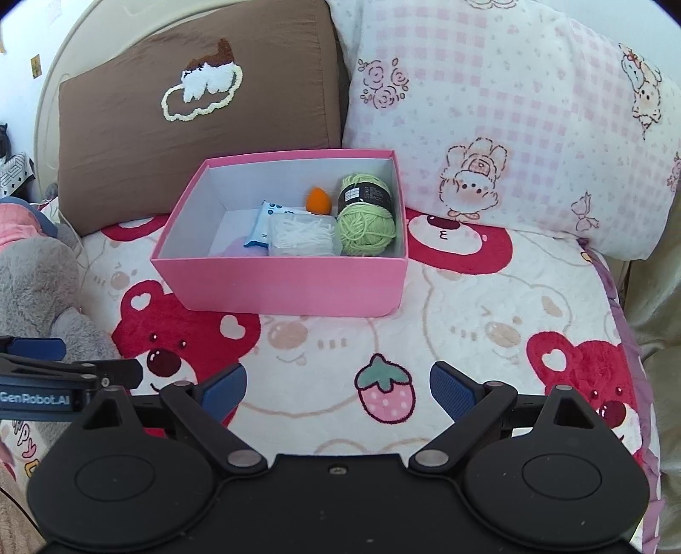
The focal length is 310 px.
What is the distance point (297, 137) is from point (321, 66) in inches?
4.35

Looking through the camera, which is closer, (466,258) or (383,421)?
(383,421)

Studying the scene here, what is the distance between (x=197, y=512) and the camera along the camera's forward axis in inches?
1.59

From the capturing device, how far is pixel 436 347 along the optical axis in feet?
1.126

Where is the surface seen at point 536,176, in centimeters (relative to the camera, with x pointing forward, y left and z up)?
(37.8, -29.3, 17.6)

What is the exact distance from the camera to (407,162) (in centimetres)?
41.0

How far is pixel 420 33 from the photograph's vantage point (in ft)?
0.954

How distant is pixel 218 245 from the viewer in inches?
17.89

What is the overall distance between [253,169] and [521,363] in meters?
0.442

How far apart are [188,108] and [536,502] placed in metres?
0.525

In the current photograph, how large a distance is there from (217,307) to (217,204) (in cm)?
18.5

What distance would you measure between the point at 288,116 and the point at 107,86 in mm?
387

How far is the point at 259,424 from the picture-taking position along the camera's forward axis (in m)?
0.302

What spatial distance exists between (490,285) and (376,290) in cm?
17.3

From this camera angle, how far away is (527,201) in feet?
1.343

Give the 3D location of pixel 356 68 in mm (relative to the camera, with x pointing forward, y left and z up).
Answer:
(348, -24, 305)

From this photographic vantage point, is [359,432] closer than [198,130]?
Yes

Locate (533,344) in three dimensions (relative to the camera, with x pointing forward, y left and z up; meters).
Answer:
(0.332, -0.237, -0.059)

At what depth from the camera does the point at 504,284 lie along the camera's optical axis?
1.272ft

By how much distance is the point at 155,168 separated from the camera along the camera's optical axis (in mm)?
429

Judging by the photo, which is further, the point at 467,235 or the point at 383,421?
the point at 467,235
